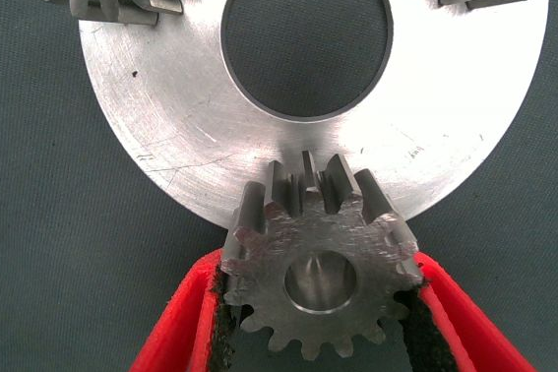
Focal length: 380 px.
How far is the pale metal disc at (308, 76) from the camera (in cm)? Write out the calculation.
Physical span ≈ 13.6 cm
Endpoints: (91, 76), (531, 76)
Apparent span = 531 − 91 = 440 px
Depth = focal length × physical span ÷ apparent span = 380 × 13.6 ÷ 440 = 11.7 cm
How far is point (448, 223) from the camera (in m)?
0.137
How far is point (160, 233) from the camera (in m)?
0.142
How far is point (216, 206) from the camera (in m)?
0.132
